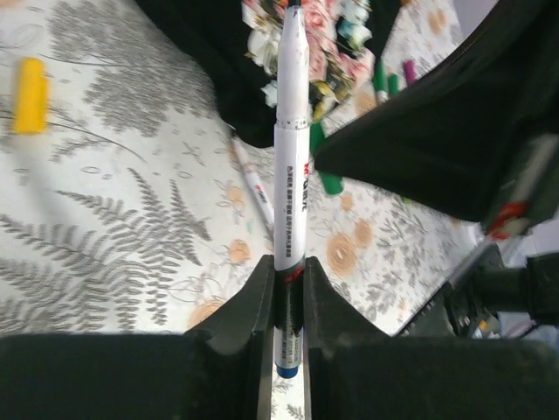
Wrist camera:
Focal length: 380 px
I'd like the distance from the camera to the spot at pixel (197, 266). 10.3 inches.
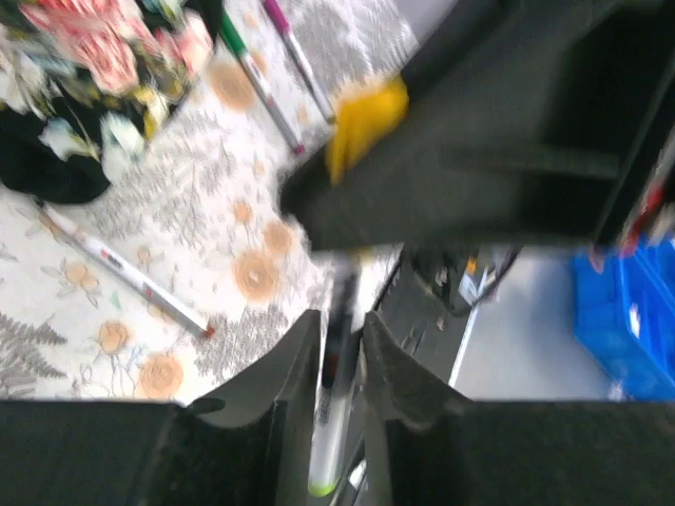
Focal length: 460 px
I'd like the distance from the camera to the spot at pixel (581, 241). 4.8 inches.
